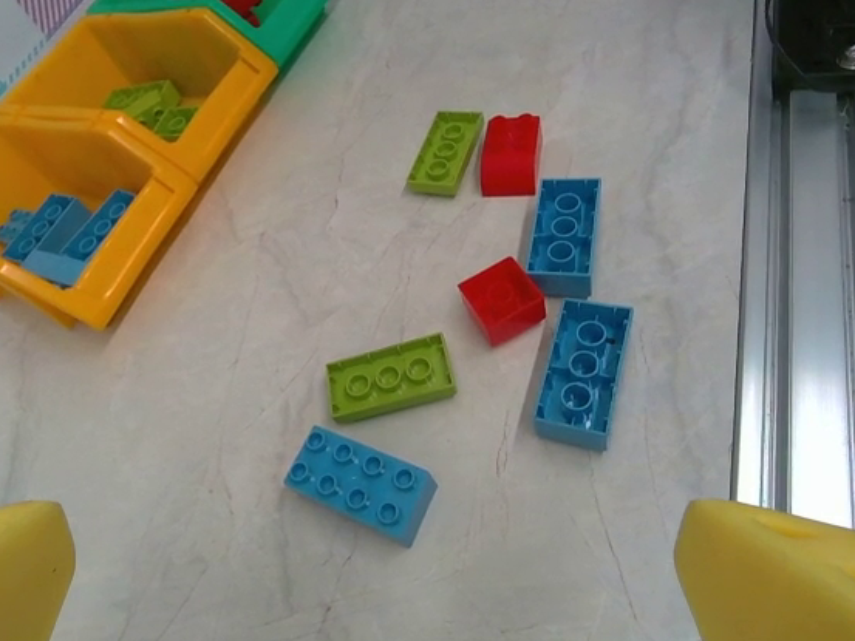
Suppose someone at the camera is told the lime green brick at <402, 376> is rightward of the blue brick at <565, 234>. Were they told the truth?
No.
After a horizontal flip of the picture, would the blue brick at <565, 234> sit further to the right or left than the lime green brick at <402, 376>?
Left.
If this image were a map with north pointing down, which of the blue lego at <365, 484> or the blue brick at <565, 234> would lie further north?
The blue lego.
